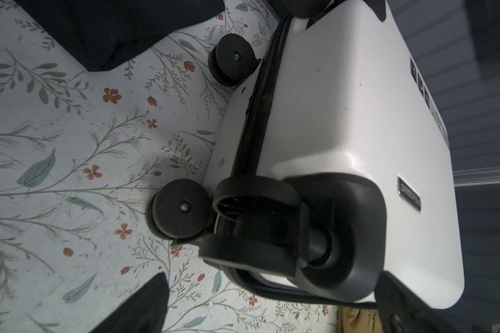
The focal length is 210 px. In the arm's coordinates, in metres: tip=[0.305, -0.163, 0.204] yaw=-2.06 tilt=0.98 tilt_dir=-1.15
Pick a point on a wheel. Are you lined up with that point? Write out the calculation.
Wheel: at (253, 229)
Going straight down, the gripper lands at: (150, 249)
Gap right in the picture ≈ 0.010 m
Gap up in the picture ≈ 0.022 m
Picture right, in the arm's axes = (cos(yaw), sin(yaw)) = (cos(-2.06), sin(-2.06)) = (-0.470, -0.883)
Picture up, in the arm's axes = (-sin(yaw), cos(yaw)) = (0.883, -0.470)
Move = gap right * picture right + gap up * picture up = 0.010 * (-0.470, -0.883) + 0.022 * (0.883, -0.470) = (0.015, -0.019) m
Goal = tip + move = (0.305, -0.163) + (0.015, -0.019) = (0.320, -0.182) m
Length of the move = sqrt(0.015^2 + (-0.019)^2) = 0.024 m
Lined up (within 0.02 m)? 0.024 >= 0.02, so no
